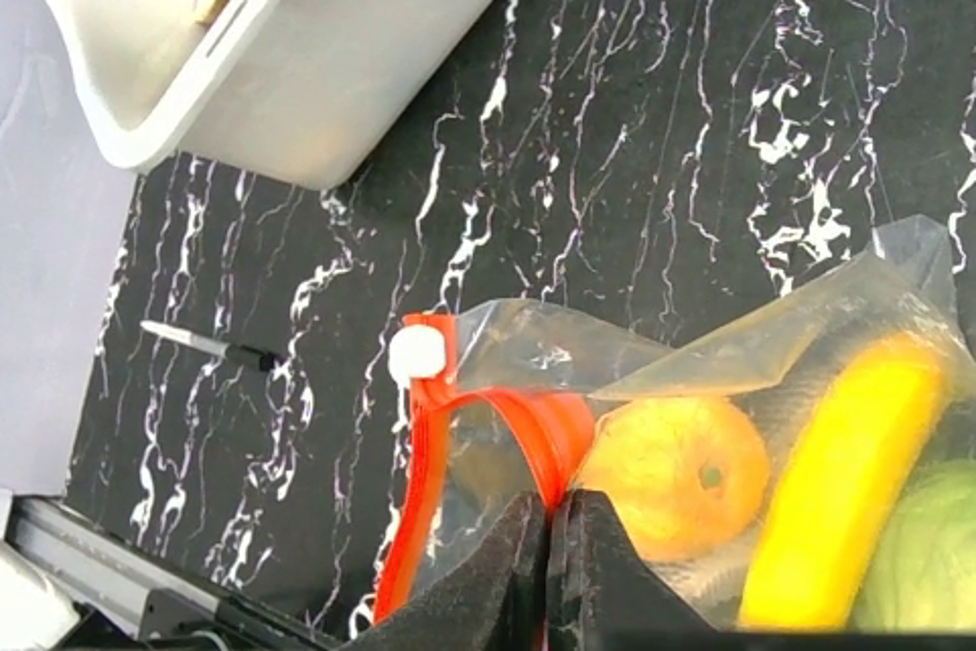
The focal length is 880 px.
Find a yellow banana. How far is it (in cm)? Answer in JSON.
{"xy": [883, 402], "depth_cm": 27.8}
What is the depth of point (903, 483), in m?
0.278
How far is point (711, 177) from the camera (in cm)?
44.5
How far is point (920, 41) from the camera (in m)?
0.397
